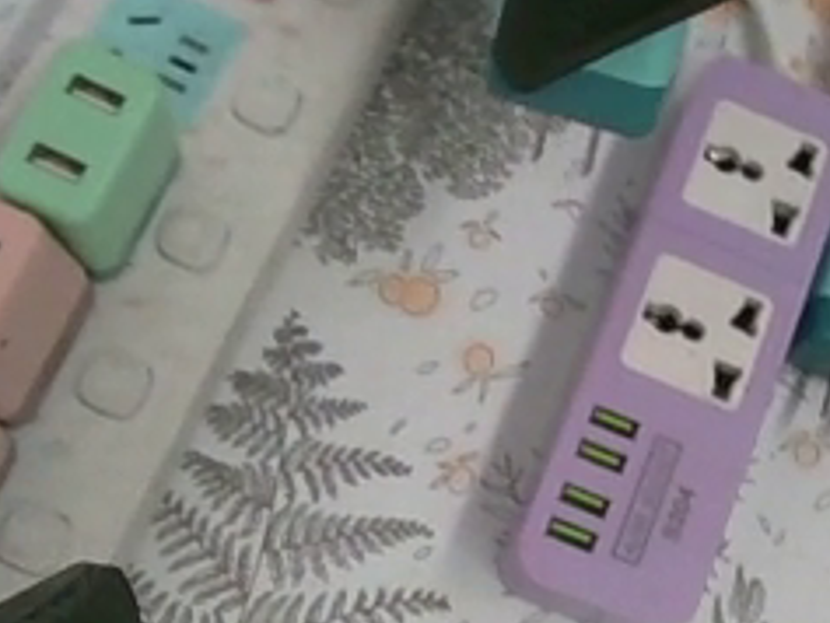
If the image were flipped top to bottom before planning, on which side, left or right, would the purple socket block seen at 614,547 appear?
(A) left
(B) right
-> B
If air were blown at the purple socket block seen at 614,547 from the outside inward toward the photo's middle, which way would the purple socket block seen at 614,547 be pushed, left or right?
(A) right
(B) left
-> B
